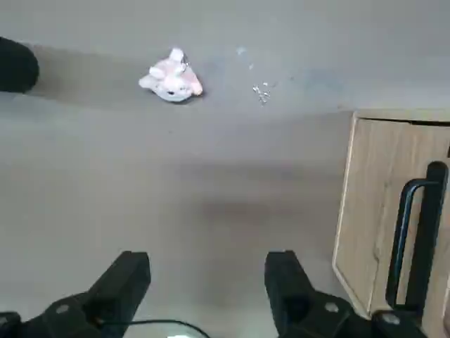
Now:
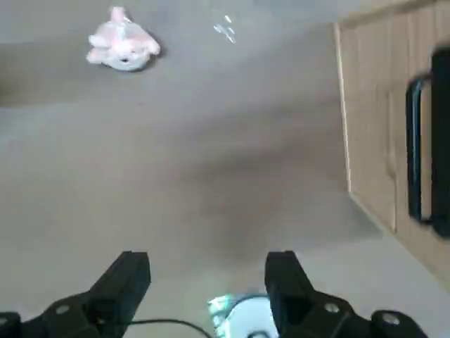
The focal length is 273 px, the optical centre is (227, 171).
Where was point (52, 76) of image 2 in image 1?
[102, 86]
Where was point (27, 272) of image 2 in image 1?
[4, 256]
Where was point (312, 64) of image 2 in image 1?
[327, 141]
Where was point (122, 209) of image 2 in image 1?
[120, 220]
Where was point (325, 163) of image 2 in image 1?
[317, 229]
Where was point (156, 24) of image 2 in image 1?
[205, 71]
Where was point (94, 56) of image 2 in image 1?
[146, 83]
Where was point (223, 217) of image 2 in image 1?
[211, 254]
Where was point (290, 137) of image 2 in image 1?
[292, 198]
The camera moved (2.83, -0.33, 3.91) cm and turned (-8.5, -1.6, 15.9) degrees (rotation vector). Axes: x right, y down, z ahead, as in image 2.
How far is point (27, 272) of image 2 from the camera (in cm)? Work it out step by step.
Same point in image 1: (4, 256)
Lens distortion: small
Without the rotation = (4, 256) rotated by (8.5, 1.6, -15.9) degrees = (51, 265)
Shift in x = 51 - 27 = 24 px
Pixels from centre = 51 - 227 = -176 px
Depth = (focal length * move right - pixels from centre * move ahead) / shift = (273 * 2.83 - (-176) * 3.91) / 24 = (772.59 - (-688.16)) / 24 = 1460.75 / 24 = 60.9 cm
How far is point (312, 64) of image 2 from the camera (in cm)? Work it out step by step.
Same point in image 1: (327, 141)
Lens distortion: small
Without the rotation = (327, 141) rotated by (8.5, 1.6, -15.9) degrees = (321, 70)
Shift in x = 321 - 312 = 9 px, too small to triangulate
Estimated depth ≈ 47.6 cm
